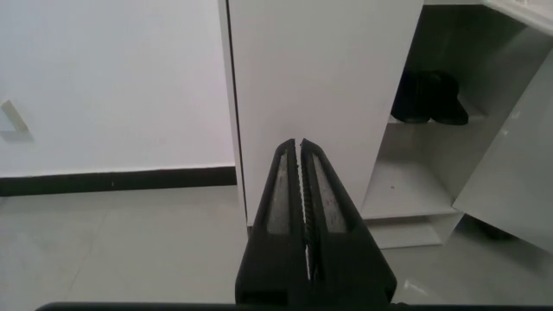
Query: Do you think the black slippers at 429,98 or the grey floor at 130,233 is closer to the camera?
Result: the black slippers
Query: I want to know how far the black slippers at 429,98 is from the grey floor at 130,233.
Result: 0.719 m
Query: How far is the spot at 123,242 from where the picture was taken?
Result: 0.666 m
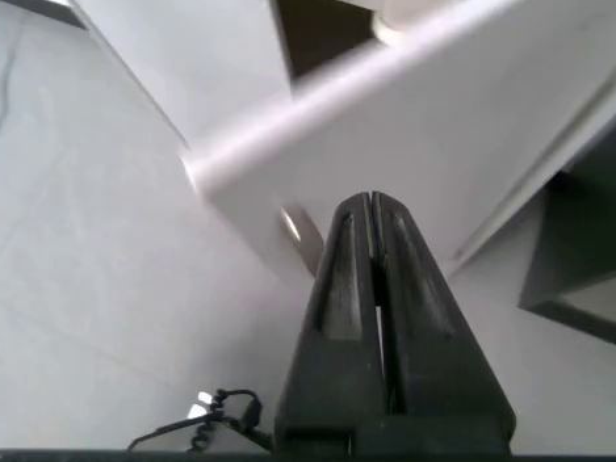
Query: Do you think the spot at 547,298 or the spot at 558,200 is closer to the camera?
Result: the spot at 547,298
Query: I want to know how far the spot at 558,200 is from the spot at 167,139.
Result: 0.881 m
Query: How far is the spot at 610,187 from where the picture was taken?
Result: 0.670 m
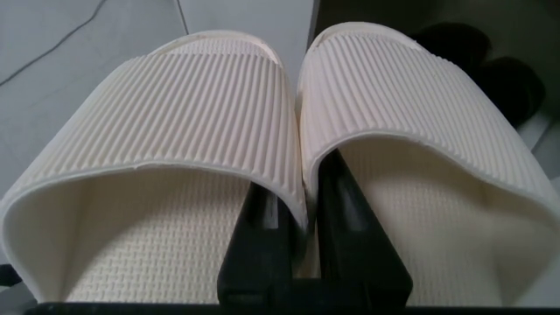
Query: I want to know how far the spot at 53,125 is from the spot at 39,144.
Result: 0.067 m
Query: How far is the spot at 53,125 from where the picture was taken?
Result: 0.821 m
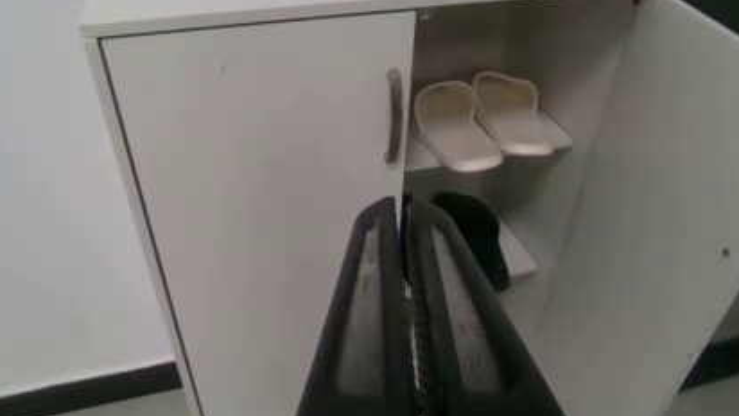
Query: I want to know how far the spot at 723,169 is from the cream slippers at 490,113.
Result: 0.246 m
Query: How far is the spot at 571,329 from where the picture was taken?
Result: 0.713 m
